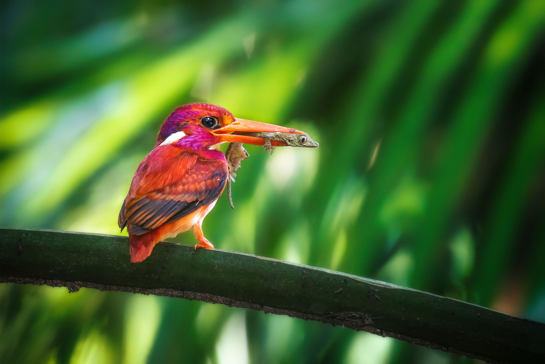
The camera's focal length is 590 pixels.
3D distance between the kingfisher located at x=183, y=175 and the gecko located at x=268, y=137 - 4.2 centimetres.
